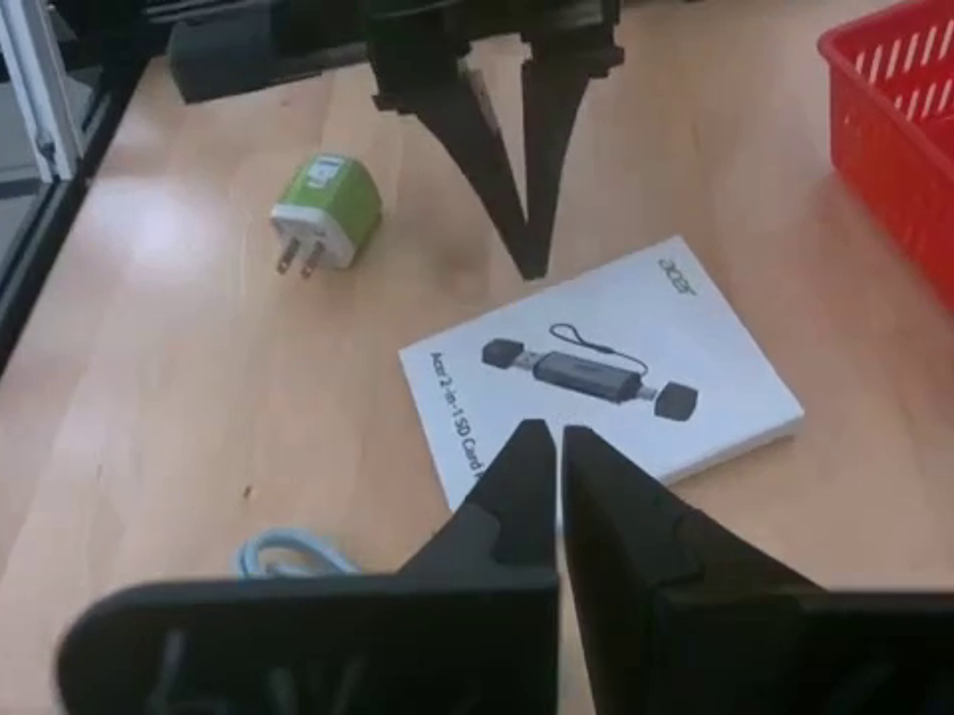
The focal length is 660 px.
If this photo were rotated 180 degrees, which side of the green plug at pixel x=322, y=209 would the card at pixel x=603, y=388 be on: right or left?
left
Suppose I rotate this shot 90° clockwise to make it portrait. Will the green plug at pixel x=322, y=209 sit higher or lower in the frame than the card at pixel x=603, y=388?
higher
